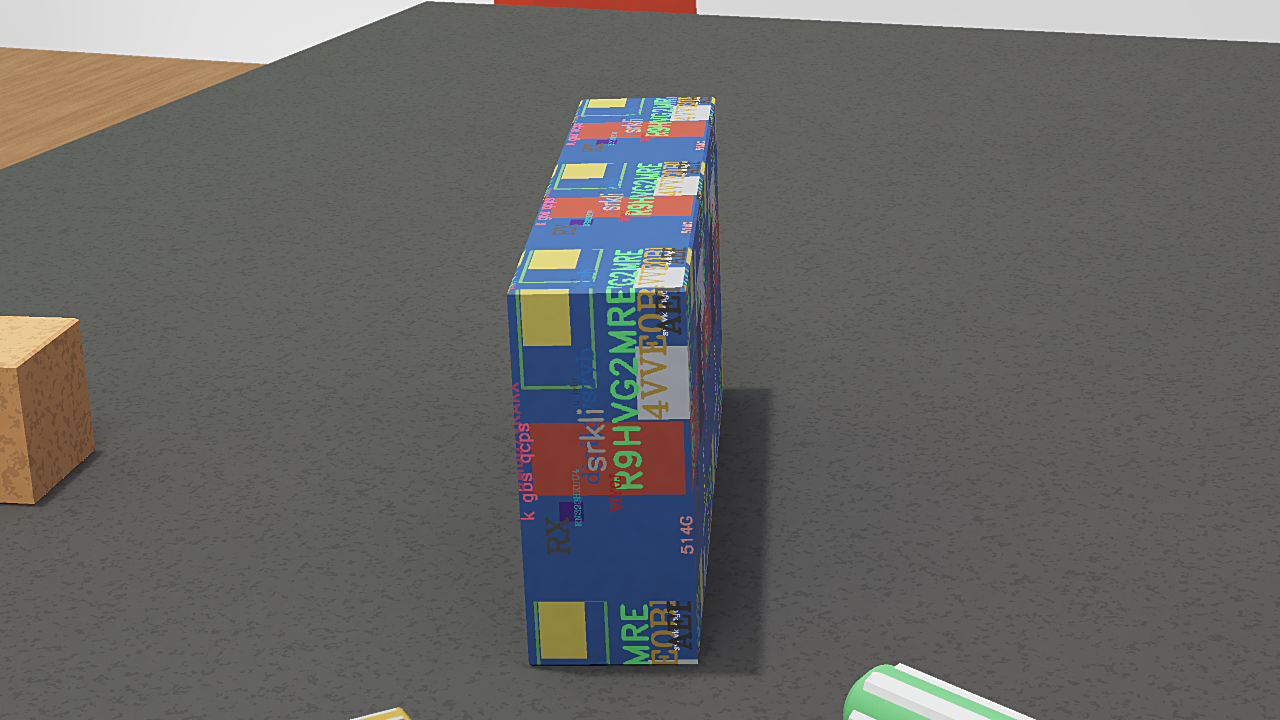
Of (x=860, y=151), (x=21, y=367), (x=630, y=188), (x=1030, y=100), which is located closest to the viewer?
(x=630, y=188)

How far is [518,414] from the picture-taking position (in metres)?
0.507

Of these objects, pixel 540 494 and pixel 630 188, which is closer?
pixel 540 494

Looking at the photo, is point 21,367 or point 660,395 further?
point 21,367

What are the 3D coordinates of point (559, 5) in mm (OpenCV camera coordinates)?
(-95, -417, 2754)

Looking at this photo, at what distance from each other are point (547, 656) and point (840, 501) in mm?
115

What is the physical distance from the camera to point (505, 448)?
654 millimetres

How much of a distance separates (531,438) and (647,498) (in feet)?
0.094

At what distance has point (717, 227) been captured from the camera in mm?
662

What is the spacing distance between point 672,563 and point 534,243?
0.079 metres

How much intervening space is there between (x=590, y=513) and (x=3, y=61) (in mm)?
5451

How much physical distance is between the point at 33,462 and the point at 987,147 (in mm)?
452

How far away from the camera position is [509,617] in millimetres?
552

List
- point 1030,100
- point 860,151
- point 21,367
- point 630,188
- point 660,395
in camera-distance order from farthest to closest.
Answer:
point 1030,100
point 860,151
point 21,367
point 630,188
point 660,395

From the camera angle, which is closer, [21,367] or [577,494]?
[577,494]

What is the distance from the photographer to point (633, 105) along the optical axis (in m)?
0.652

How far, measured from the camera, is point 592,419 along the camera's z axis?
19.93 inches

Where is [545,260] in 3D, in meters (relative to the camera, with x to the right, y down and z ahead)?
(-0.021, -0.022, 0.517)

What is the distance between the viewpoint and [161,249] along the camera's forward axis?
0.851 m

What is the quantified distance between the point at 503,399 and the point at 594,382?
190 mm

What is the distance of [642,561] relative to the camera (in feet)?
1.695

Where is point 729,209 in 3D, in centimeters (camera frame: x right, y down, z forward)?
(3.3, -5.6, 87.2)

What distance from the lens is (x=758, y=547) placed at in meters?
0.584
